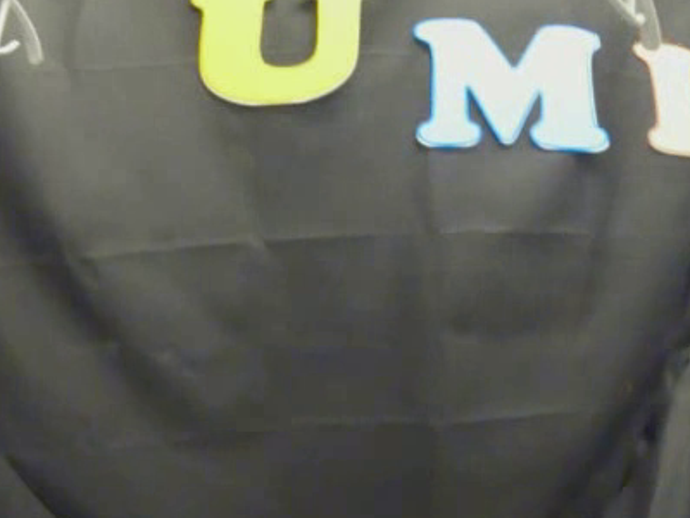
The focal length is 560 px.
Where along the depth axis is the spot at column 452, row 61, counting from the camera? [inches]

The camera is 32.1 in from the spot at column 452, row 61.

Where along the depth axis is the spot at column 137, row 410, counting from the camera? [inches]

The camera is 33.1 in from the spot at column 137, row 410.

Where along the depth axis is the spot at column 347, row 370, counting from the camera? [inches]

The camera is 32.5 in from the spot at column 347, row 370.

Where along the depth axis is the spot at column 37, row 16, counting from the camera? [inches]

The camera is 34.1 in from the spot at column 37, row 16.

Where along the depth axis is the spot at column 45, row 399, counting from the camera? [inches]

The camera is 33.1 in from the spot at column 45, row 399.

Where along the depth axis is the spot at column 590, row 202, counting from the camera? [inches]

The camera is 32.3 in from the spot at column 590, row 202.

